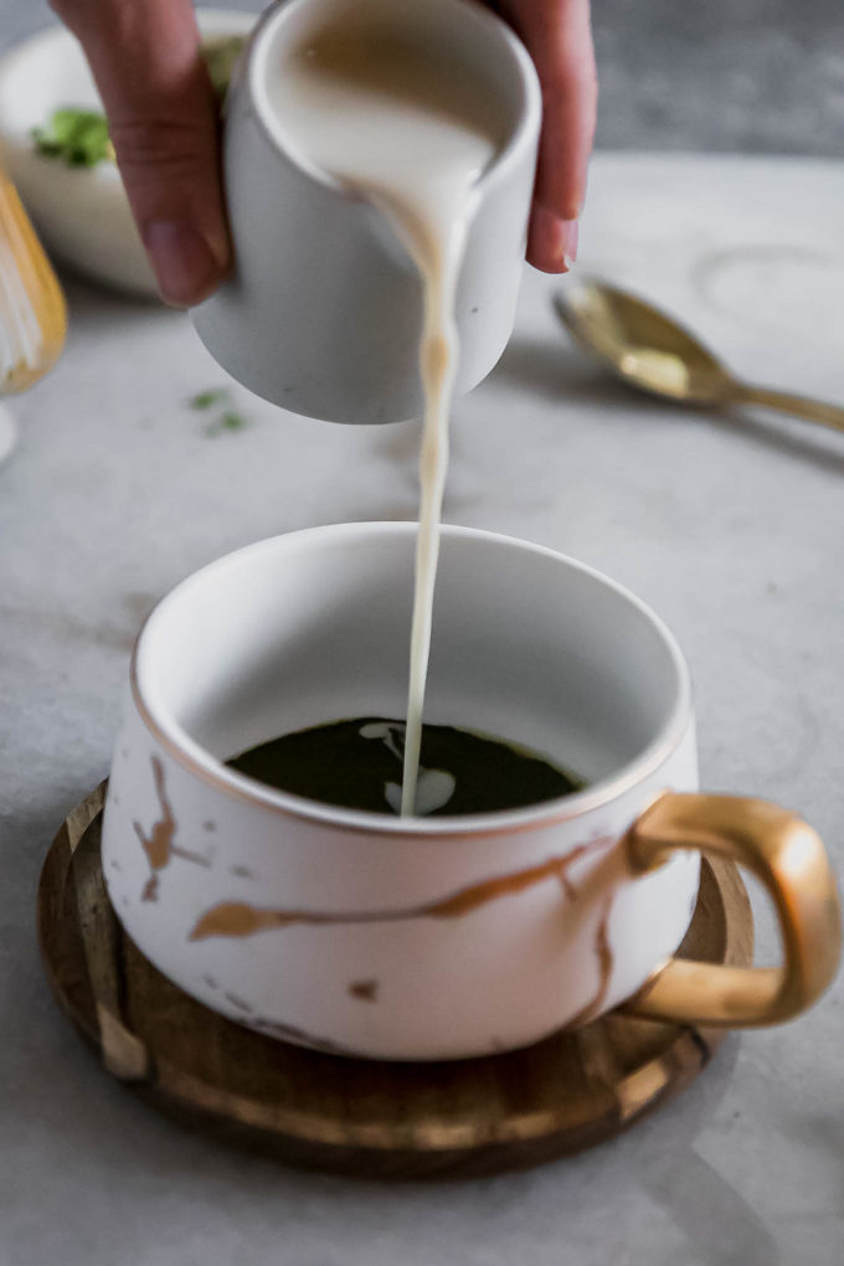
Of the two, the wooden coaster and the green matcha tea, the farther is the green matcha tea.
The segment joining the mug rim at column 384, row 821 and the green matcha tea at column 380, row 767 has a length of 8.9 centimetres.
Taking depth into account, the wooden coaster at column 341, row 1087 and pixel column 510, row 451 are 28.5 centimetres apart.
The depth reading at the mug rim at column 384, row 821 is 36.0 centimetres.
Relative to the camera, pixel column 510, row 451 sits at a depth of 63.2 centimetres.
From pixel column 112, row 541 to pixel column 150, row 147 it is 19.2 centimetres.
